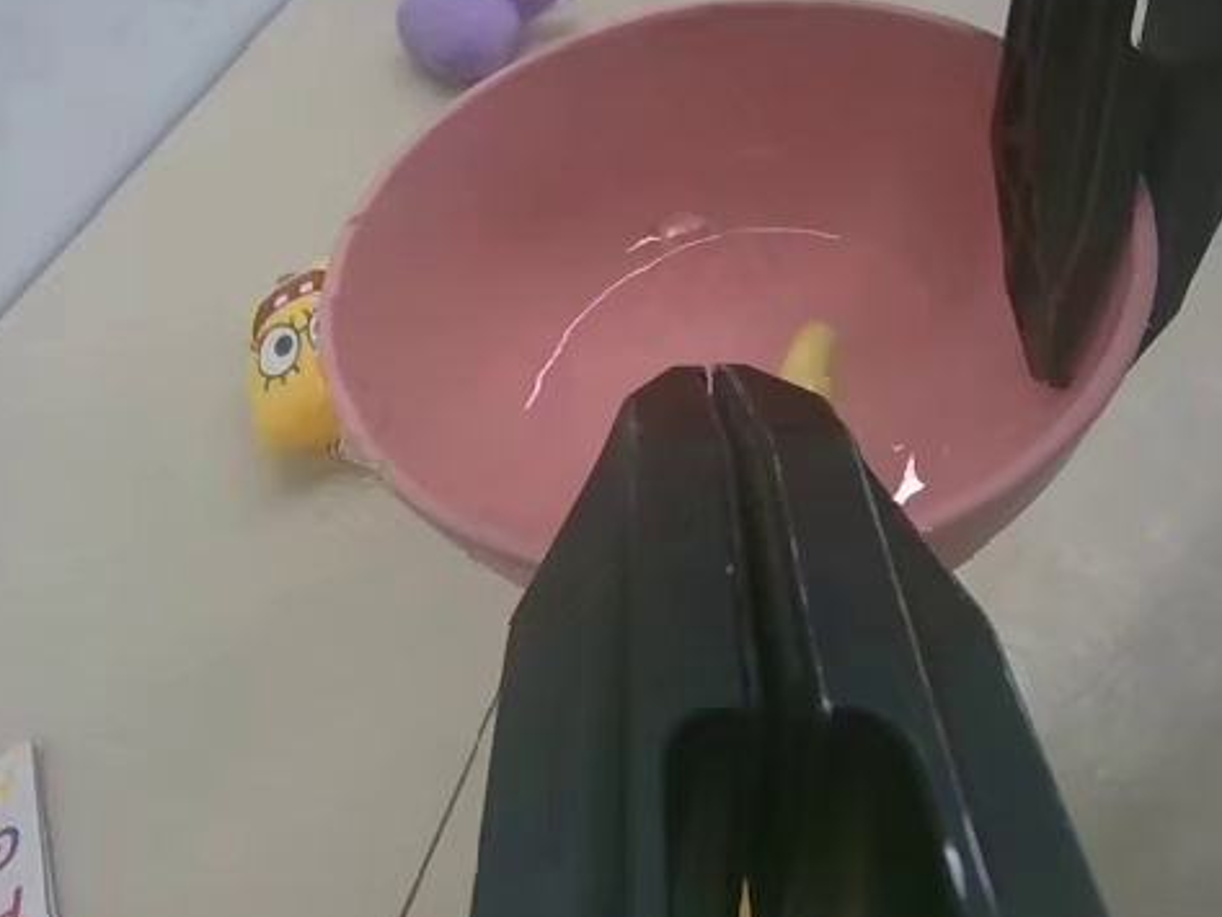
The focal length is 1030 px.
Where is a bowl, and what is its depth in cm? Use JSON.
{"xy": [691, 182], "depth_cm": 21.4}
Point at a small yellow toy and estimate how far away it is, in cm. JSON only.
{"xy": [285, 368], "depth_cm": 36.7}
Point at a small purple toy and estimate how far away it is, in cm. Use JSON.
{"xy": [455, 24], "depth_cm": 54.1}
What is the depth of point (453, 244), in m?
0.198
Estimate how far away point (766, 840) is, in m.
0.062
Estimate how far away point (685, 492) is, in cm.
7.1
